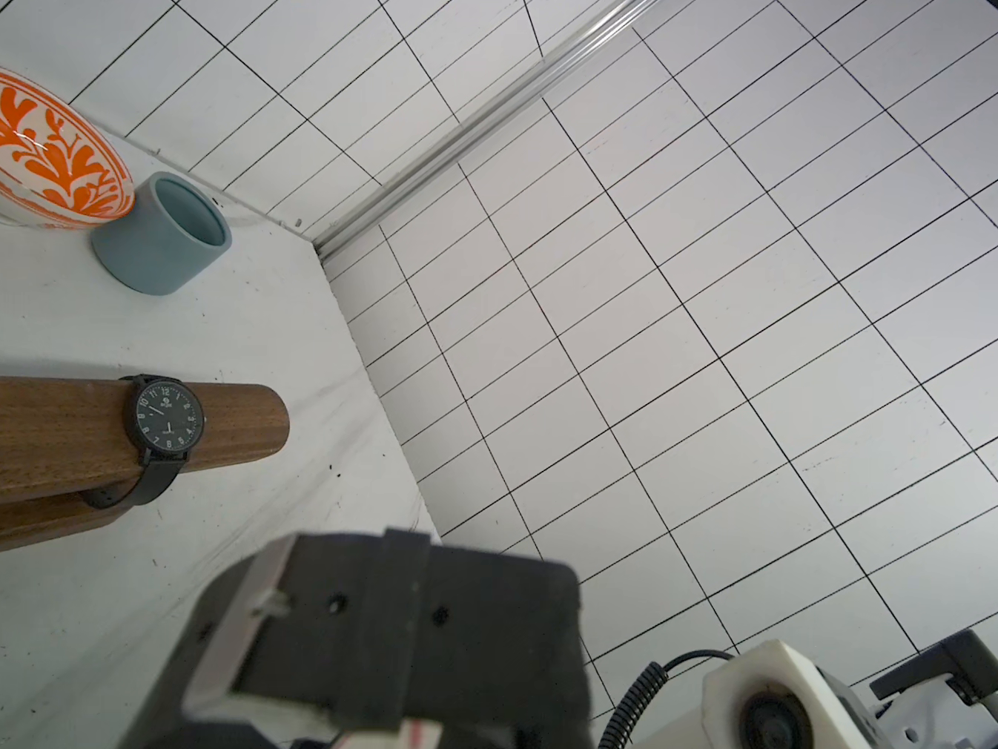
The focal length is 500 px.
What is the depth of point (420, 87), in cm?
71.0
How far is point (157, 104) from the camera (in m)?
0.541
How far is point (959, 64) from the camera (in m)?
0.640
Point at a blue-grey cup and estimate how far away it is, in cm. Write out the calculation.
Location: (171, 236)
Edge pixels: (115, 276), (207, 196)
Size in pixels = √((207 − 115)² + (276 − 196)²) = 122 px
Actual size ≈ 10.0 cm
Depth = focal length × actual size ÷ size in pixels = 500 × 10.0 ÷ 122 = 41.0 cm
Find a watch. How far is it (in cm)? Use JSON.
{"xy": [162, 406], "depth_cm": 27.5}
